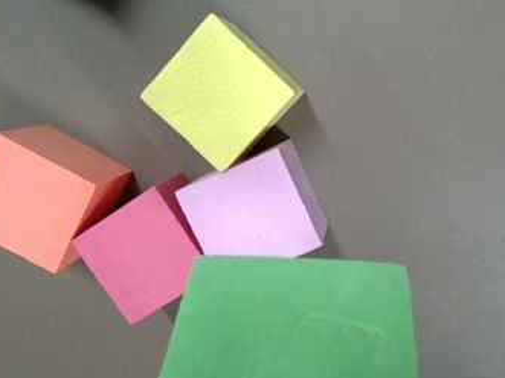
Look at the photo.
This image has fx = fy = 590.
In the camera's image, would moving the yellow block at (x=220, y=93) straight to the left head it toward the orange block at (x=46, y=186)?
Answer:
yes
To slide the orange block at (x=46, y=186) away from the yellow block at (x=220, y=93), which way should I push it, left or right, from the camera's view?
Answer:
left
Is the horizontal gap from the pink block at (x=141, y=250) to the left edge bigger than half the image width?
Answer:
no
